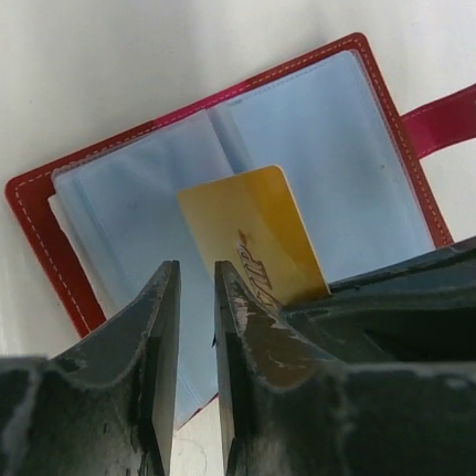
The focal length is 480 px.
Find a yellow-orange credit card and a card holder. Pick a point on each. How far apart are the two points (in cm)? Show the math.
Yellow-orange credit card: at (251, 234), depth: about 14.7 cm
Card holder: at (46, 221), depth: about 15.9 cm
Difference across the image: about 6.7 cm
Depth difference = 15.9 - 14.7 = 1.2 cm
Distance = sqrt(difference across the image^2 + depth difference^2) = sqrt(6.7^2 + 1.2^2) = 6.8 cm
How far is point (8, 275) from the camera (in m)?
0.154
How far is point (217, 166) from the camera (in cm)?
18.2
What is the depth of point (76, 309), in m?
0.162
